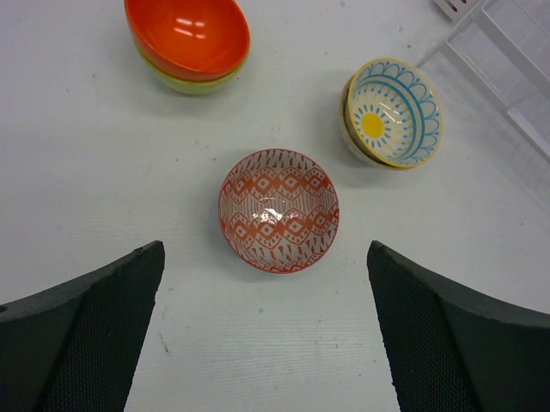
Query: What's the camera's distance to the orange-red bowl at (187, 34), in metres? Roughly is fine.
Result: 0.34 m
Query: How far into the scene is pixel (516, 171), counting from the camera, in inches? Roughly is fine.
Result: 18 in
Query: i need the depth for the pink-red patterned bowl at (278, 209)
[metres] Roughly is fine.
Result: 0.36 m
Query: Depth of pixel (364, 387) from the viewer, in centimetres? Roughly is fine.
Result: 36 cm
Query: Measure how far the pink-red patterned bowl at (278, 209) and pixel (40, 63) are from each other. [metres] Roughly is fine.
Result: 0.28 m
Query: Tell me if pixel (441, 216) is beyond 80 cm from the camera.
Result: no
